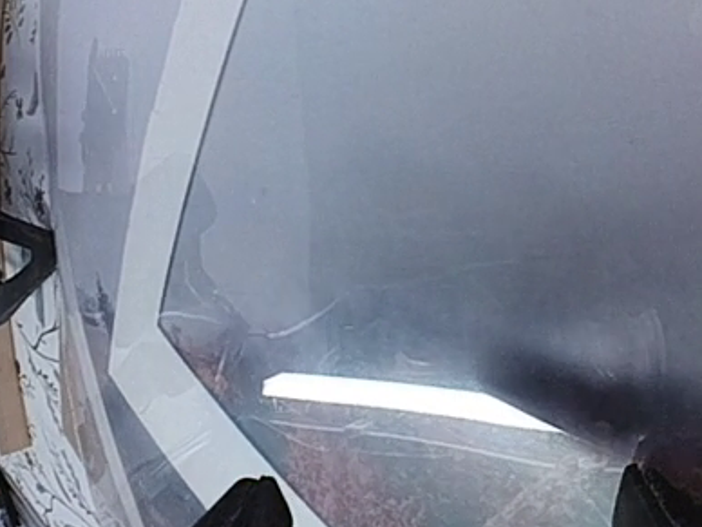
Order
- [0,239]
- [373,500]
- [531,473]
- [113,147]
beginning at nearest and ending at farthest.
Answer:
1. [531,473]
2. [373,500]
3. [113,147]
4. [0,239]

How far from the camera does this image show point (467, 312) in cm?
11.2

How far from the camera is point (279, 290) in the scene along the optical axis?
0.486ft

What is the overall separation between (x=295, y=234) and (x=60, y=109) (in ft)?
0.493

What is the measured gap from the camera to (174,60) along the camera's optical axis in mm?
164

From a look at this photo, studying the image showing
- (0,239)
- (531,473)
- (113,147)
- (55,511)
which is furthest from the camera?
(55,511)

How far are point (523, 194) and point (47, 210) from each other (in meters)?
0.230

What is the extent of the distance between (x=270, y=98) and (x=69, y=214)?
0.141m

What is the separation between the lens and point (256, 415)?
0.549 feet

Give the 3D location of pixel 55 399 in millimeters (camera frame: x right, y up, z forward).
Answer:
(-163, -76, 309)

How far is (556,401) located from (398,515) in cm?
5.5

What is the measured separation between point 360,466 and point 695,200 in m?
0.097

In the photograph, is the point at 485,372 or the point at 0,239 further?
the point at 0,239

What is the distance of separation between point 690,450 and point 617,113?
0.056 m

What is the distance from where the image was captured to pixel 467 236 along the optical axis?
0.109m

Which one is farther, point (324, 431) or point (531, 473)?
point (324, 431)

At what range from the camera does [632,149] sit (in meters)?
0.085

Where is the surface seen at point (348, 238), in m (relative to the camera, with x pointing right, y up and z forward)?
(-0.001, 0.005, 0.129)

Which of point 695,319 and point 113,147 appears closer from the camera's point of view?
point 695,319

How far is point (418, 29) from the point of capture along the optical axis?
107 millimetres

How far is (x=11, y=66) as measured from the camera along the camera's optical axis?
0.906 ft

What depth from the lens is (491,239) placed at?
0.347ft

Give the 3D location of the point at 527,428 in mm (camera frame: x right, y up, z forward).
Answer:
(32, -31, 108)
